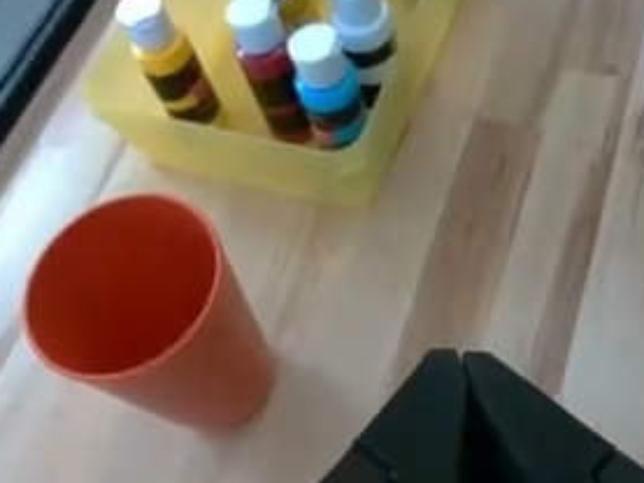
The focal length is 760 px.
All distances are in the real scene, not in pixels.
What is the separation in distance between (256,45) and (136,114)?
3.20 inches

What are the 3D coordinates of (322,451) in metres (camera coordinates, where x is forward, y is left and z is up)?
(0.382, -0.001, -0.107)

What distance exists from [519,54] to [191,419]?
11.99 inches

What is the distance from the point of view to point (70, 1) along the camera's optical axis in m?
0.591

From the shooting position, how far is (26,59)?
22.33 inches

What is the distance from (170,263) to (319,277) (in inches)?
4.01

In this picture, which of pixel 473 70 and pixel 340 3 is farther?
pixel 473 70

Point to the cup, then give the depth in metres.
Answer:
[142,314], 0.374 metres

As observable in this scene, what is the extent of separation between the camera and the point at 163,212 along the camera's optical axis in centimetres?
33.4

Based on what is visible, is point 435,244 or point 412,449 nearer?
point 412,449

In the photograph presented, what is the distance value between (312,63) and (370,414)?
0.181 metres

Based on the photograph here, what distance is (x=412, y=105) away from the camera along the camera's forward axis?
0.469 m

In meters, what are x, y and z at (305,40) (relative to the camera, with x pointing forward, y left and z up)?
(0.387, 0.007, 0.102)

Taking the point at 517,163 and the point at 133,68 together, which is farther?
the point at 133,68

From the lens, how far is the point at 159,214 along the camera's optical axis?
336 mm

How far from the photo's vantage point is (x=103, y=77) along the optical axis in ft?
1.554

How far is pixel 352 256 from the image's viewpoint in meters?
0.436

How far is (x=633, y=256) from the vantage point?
15.50 inches
